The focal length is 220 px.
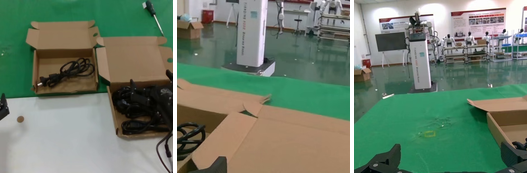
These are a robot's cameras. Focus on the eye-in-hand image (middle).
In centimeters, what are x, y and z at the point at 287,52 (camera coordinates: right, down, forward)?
(50.1, -70.7, 445.2)

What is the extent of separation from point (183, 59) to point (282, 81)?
3.35 m

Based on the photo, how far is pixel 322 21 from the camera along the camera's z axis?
5.96m

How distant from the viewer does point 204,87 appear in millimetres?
699

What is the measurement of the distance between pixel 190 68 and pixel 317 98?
1.648ft

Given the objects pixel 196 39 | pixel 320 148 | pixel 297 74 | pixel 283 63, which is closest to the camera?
pixel 320 148

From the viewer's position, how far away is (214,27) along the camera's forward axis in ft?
22.51

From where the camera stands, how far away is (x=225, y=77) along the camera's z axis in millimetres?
798

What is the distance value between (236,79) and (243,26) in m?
1.87

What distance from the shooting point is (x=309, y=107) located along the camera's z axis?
611 millimetres

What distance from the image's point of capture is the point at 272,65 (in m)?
2.84

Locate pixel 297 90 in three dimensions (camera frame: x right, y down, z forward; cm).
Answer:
(11.3, 1.3, 71.2)

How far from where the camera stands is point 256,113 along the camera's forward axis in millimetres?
448

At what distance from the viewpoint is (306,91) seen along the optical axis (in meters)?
0.71

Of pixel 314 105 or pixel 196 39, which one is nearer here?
pixel 314 105

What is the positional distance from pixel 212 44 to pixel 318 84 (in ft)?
14.60

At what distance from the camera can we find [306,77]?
10.542 ft

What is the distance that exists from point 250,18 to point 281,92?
1.94 metres

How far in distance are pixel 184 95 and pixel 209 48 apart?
4215mm

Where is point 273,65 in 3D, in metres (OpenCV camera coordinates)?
(0.139, -0.279, 2.897)

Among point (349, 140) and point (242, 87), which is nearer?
point (349, 140)

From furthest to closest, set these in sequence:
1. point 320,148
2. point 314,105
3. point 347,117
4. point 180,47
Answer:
point 180,47 → point 314,105 → point 347,117 → point 320,148
